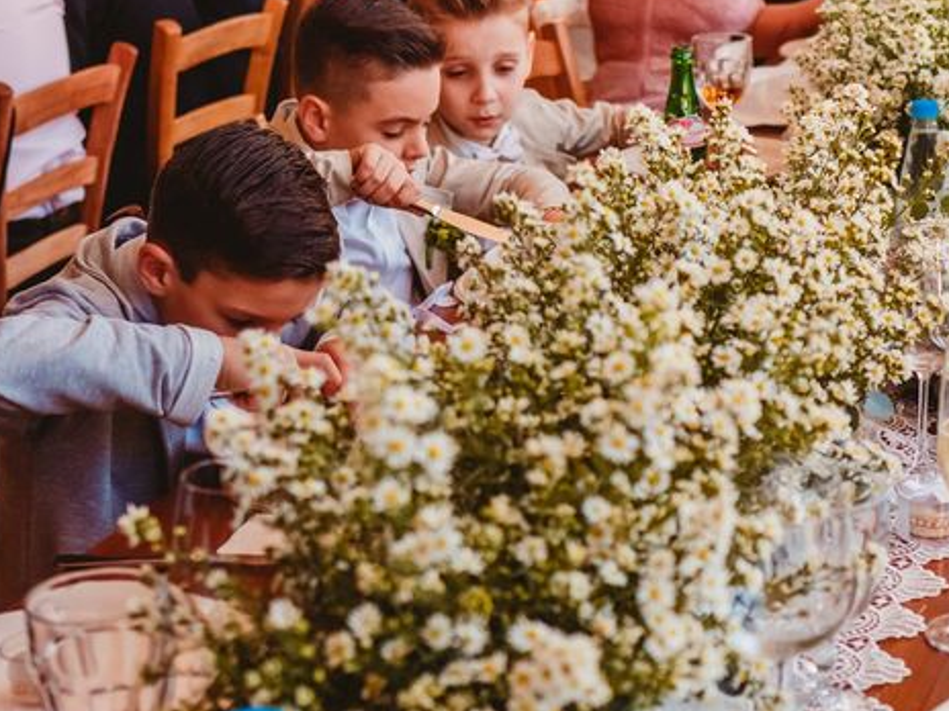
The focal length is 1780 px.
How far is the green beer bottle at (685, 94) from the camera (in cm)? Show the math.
Opposite edges: (676, 46), (694, 158)
Physical span: about 18.9 cm
Span in the image = sqrt((694 - 676)^2 + (158 - 46)^2) = 113 px
Distance = focal length * physical span / span in the image = 1780 * 18.9 / 113 = 297.7 cm
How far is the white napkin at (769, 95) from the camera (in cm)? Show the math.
Opposite edges: (765, 65), (765, 127)
Physical span: about 12.4 cm
Span in the image = 127 - 65 = 62 px
Distance = focal length * physical span / span in the image = 1780 * 12.4 / 62 = 356.0 cm
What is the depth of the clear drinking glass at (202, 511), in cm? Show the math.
Opposite edges: (209, 458), (202, 551)
Physical span: about 6.5 cm
Span in the image = sqrt((209 - 202)^2 + (551 - 458)^2) = 93 px
Distance = focal length * physical span / span in the image = 1780 * 6.5 / 93 = 124.4 cm
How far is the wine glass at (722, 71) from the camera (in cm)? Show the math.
Opposite edges: (714, 33), (714, 109)
Physical span: about 13.4 cm
Span in the image = 109 - 33 = 76 px
Distance = focal length * physical span / span in the image = 1780 * 13.4 / 76 = 313.8 cm
